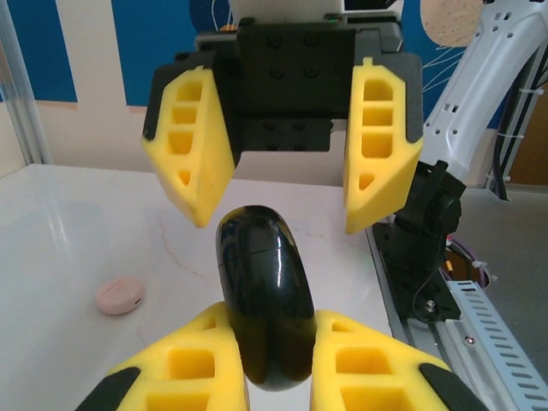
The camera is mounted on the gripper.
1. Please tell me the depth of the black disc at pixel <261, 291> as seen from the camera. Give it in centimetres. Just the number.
7.1
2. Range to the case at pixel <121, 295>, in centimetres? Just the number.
36.7
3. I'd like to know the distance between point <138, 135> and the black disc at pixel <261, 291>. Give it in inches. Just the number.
29.9
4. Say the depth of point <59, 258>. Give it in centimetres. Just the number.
45.0
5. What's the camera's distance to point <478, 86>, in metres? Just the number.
0.363
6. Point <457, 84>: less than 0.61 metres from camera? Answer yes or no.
Yes
